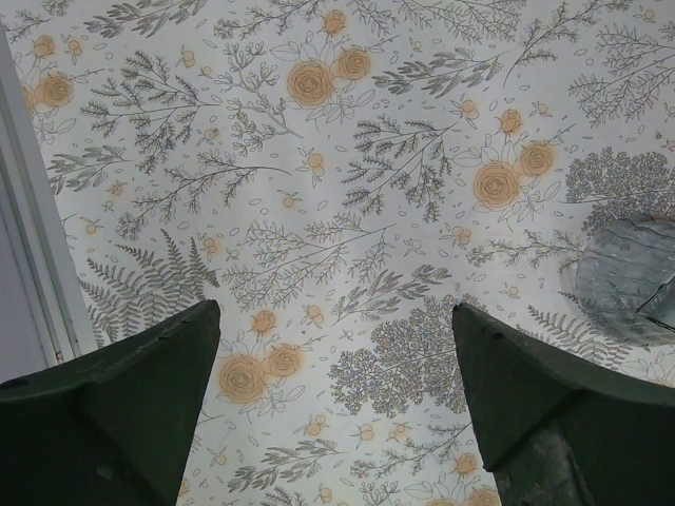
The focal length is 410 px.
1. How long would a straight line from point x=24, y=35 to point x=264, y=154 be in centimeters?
23.1 cm
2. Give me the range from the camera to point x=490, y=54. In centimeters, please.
34.8 cm
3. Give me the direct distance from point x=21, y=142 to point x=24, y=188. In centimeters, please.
4.0 cm
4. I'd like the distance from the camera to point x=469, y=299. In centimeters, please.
35.8 cm
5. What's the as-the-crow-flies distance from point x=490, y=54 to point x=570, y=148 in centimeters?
10.5 cm
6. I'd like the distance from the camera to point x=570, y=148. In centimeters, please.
35.1 cm
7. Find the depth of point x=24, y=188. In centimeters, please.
36.8 cm
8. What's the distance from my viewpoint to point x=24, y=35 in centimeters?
35.3 cm
